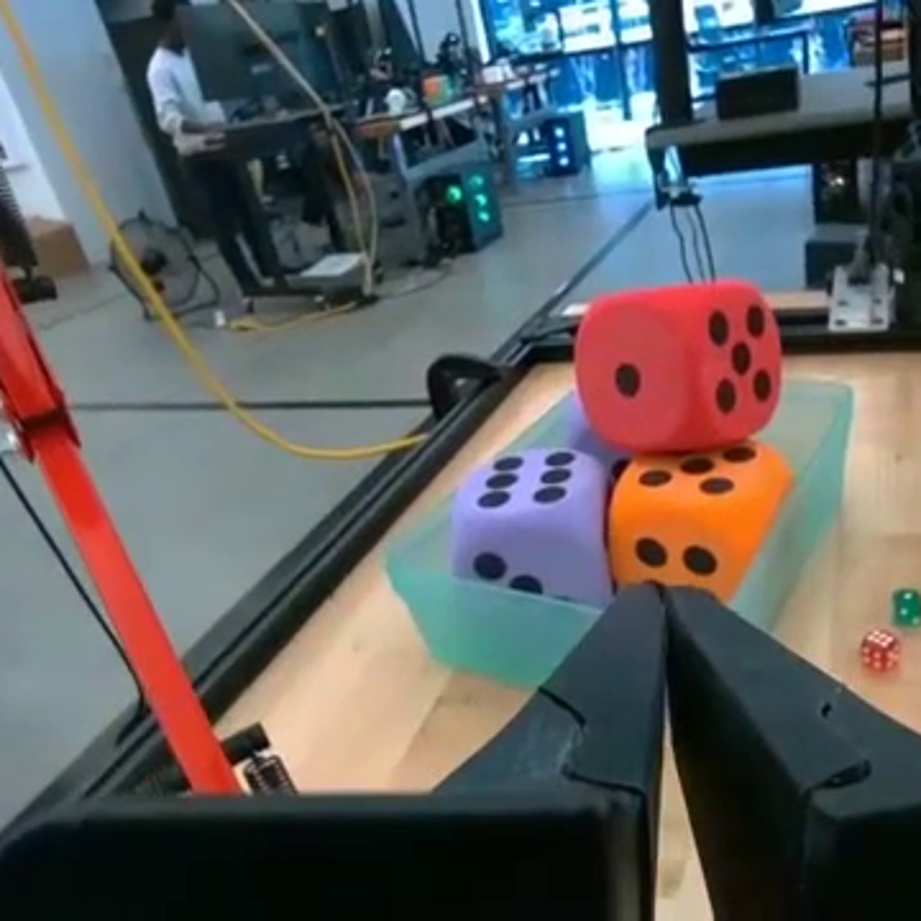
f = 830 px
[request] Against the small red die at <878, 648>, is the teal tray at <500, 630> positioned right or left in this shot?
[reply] left
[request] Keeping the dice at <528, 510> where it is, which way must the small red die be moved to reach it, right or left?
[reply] left
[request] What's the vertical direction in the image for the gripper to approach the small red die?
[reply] down
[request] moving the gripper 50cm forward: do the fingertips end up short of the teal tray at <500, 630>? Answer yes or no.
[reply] no
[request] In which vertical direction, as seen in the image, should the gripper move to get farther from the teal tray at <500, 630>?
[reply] up
